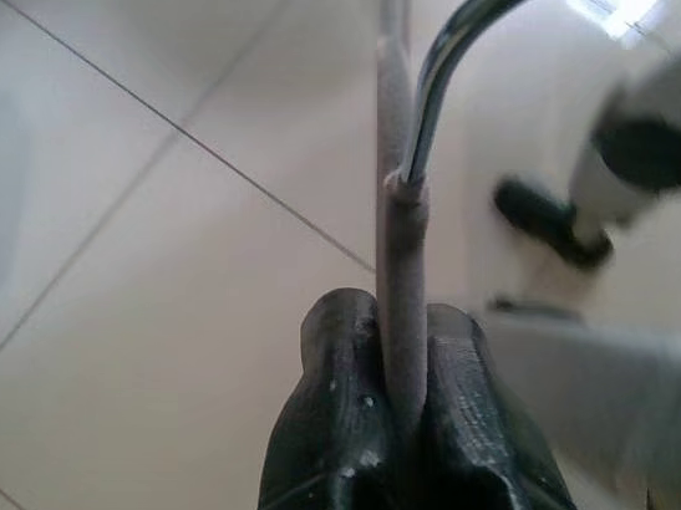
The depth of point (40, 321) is 75.9 cm.
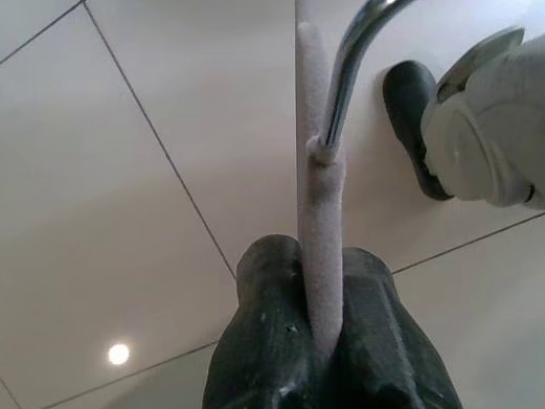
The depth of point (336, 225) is 7.0 cm.
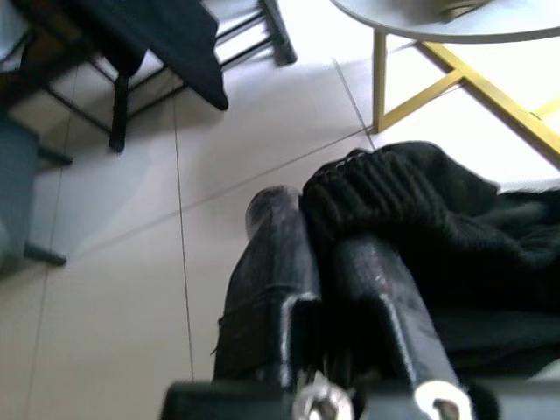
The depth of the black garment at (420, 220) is 7.0 cm.
